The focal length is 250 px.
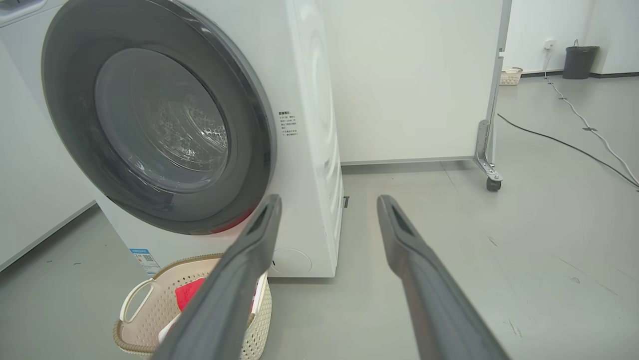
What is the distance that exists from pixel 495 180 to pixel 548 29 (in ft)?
9.68

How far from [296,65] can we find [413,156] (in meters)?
0.78

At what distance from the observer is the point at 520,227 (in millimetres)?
683

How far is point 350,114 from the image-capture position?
0.97 meters

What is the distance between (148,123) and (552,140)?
158.5cm

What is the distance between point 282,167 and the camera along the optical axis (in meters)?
0.47

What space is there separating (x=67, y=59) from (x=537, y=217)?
1.12 metres

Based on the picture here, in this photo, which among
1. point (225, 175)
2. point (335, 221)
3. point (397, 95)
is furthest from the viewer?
point (397, 95)

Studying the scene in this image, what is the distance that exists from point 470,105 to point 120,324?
117.4 cm

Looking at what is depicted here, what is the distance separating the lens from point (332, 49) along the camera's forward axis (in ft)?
2.83

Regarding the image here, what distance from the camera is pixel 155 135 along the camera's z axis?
0.47m

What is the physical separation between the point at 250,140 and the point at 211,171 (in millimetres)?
133

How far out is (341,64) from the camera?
0.88 m

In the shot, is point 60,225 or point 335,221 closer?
point 335,221

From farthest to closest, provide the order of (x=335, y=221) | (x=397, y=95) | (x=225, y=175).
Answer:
(x=397, y=95) > (x=335, y=221) > (x=225, y=175)

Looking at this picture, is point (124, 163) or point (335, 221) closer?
point (124, 163)

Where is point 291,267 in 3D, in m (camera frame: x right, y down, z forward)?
(-0.067, 0.166, 0.610)

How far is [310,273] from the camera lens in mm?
617

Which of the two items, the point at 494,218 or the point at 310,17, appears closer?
the point at 310,17

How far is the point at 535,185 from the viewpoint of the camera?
0.84 m

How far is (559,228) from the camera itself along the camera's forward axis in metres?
0.65

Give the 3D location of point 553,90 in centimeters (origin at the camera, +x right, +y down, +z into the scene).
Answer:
(196.4, -92.5, 194.2)

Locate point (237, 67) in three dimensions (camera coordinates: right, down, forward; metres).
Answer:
(-0.113, -0.187, 0.340)
